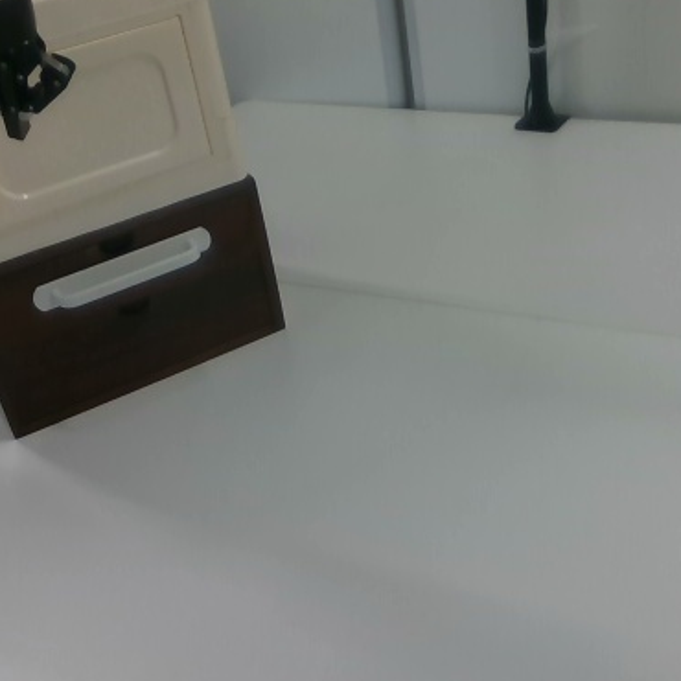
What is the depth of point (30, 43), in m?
0.946
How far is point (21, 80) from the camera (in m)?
0.981
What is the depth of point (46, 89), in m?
0.983
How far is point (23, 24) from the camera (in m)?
0.926
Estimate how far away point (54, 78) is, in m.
0.970
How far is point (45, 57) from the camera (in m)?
0.967
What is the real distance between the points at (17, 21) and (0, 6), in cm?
2.2
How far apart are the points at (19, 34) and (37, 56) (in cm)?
3.2
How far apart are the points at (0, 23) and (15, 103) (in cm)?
10.9
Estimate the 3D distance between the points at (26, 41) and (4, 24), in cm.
3.1
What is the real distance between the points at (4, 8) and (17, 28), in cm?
2.5
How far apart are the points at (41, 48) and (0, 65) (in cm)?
3.7
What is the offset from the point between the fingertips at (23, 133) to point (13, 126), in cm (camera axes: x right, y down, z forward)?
-0.2, -0.3, -2.0
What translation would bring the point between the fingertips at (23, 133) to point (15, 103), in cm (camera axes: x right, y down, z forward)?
0.9, -1.7, -4.9
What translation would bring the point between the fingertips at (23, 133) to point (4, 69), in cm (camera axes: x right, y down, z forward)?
1.4, -3.7, -9.4
